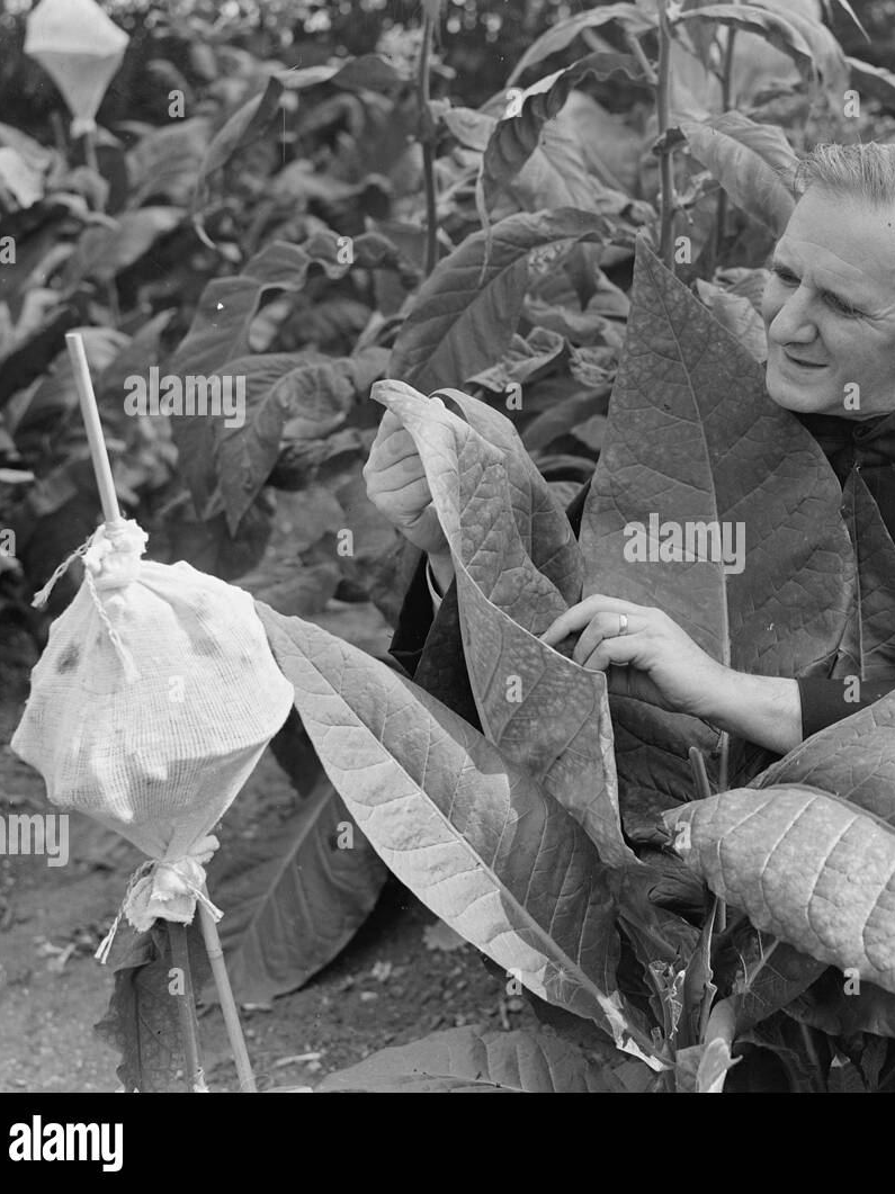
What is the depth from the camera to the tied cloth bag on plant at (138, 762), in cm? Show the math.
Edge pixels: (229, 585), (102, 964)
True size across the line of sight ~ 34.2 cm
Size in the image = sqrt((229 - 102)**2 + (964 - 585)**2) = 400 px
Focal length ~ 1640 px
Depth = focal length * true size / size in the image = 1640 * 34.2 / 400 = 140.2 cm
